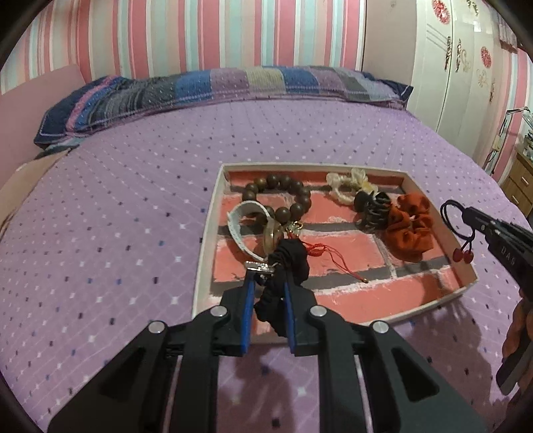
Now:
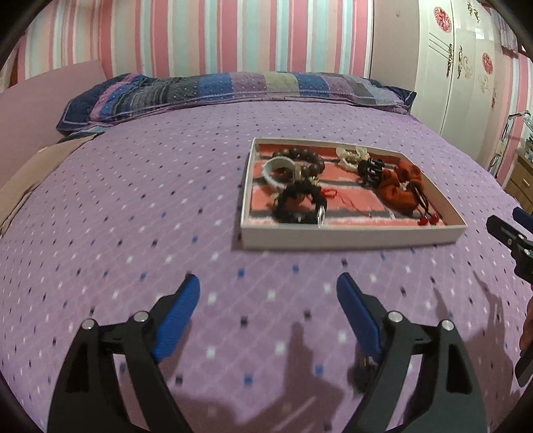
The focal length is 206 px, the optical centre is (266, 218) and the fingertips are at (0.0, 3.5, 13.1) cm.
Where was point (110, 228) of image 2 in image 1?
[70, 293]
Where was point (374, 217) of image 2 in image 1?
[370, 281]
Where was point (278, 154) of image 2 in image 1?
[251, 188]
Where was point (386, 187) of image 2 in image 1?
[395, 231]
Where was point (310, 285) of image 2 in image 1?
[281, 391]
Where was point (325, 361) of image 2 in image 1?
out of view
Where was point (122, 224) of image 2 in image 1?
[81, 288]
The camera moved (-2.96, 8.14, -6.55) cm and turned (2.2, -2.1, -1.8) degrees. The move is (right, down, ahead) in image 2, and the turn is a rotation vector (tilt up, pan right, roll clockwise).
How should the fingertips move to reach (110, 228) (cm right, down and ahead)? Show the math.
Match in image 1: (70, 293)
Lens distortion: too large to triangulate
Estimated depth ≈ 23.2 cm
Right of the camera ≈ -22.5 cm
Down from the camera ≈ 1.4 cm
From the fingertips = (right, down, depth) - fingertips = (-22.5, 1.4, 23.2) - (0.0, 3.5, 13.1) = (-22.5, -2.1, 10.1) cm
If I closed now, would that point be between the fingertips? no
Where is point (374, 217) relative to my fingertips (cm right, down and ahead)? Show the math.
Match in image 1: (370, 281)
Lens distortion: too large to triangulate
Estimated depth ≈ 25.8 cm
Right of the camera ≈ 14.9 cm
Down from the camera ≈ -0.2 cm
From the fingertips = (right, down, depth) - fingertips = (14.9, -0.2, 25.8) - (0.0, 3.5, 13.1) = (14.9, -3.7, 12.7) cm
If I closed now, would that point be between the fingertips? no
